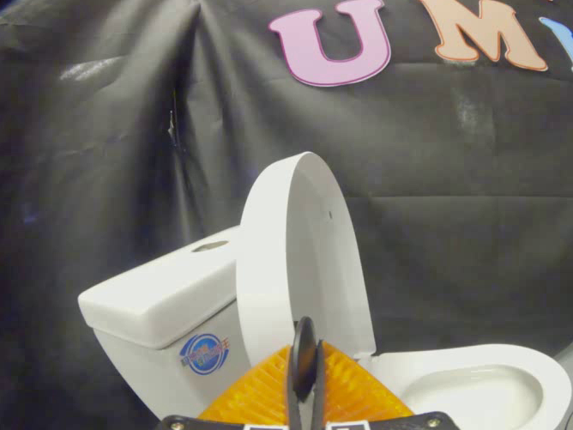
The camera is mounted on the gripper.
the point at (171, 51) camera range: 56 cm
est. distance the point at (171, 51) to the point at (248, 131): 34 cm
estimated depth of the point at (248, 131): 70 cm
